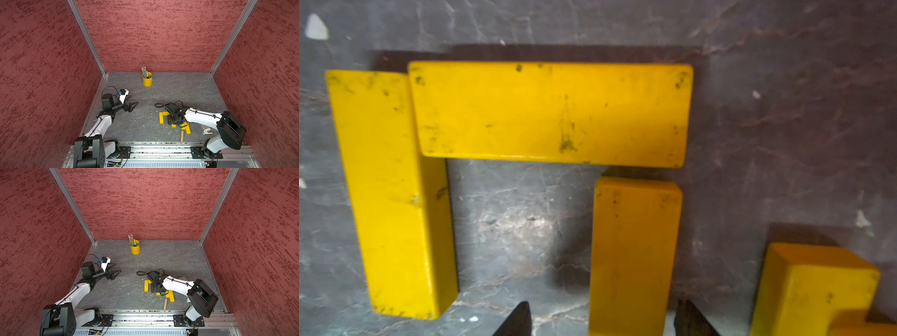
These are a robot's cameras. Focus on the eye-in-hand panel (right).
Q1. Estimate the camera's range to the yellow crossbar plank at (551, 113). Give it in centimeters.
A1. Roughly 8.0 centimeters from the viewpoint.

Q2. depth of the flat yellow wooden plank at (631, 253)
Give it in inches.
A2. 3.5 inches, roughly.

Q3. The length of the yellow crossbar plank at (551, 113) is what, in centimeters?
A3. Around 9.2 centimeters long.

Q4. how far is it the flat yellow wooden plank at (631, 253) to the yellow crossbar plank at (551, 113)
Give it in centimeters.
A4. My estimate is 5.4 centimeters.

